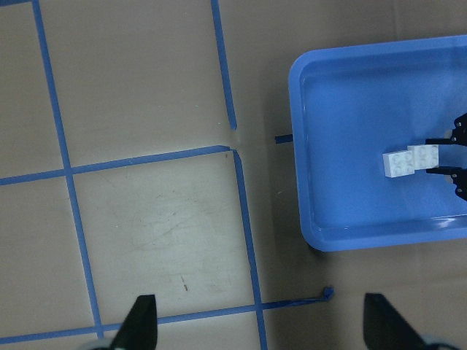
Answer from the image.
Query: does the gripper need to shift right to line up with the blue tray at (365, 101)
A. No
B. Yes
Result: B.
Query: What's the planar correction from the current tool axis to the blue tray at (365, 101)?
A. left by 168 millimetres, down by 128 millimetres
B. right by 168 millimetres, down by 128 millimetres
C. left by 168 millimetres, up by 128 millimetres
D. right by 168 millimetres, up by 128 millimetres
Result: D.
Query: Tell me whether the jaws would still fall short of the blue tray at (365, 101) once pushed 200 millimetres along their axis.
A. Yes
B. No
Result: A.
